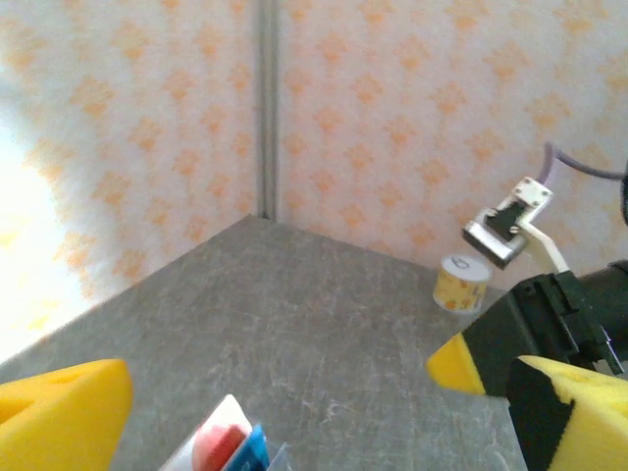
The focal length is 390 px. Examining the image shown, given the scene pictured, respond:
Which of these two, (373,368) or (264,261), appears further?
(264,261)

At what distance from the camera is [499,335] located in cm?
20.7

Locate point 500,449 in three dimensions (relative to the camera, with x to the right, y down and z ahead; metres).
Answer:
(0.200, 0.222, 0.398)

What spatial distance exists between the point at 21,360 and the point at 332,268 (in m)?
0.458

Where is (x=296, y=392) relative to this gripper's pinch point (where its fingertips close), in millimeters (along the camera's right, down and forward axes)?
(-16, 148, 355)

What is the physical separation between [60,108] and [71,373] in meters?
0.480

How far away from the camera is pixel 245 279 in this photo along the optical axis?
0.639 metres

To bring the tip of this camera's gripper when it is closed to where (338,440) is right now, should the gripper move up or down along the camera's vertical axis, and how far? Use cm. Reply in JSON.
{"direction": "down", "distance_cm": 17.7}

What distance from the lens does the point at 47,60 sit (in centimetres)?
42.9

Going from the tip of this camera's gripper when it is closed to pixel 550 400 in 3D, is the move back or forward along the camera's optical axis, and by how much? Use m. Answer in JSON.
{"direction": "back", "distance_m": 0.018}

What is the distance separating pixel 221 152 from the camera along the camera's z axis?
2.362 ft

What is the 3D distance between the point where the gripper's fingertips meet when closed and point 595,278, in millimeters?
236

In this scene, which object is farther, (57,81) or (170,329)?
(170,329)

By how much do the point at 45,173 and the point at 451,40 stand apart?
0.590 m

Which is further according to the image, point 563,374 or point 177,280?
point 177,280

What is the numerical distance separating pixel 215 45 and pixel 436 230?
19.73 inches

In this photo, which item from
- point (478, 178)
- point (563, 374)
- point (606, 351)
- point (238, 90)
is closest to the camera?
point (563, 374)

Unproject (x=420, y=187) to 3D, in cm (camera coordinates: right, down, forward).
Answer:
(20.2, -8.8, 70.0)

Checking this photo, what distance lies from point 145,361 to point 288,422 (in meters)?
0.198

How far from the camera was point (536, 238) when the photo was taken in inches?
10.01

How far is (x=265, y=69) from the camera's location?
0.731 meters

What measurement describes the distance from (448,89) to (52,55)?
544 mm

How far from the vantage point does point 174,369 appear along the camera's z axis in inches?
18.48

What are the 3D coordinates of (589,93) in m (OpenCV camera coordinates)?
(0.385, -0.196, 0.525)

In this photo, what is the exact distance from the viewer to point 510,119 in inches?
23.03

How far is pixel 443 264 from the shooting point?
0.593 meters

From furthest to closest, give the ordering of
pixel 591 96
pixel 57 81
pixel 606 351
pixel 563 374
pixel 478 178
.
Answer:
pixel 478 178 > pixel 591 96 > pixel 57 81 > pixel 606 351 > pixel 563 374
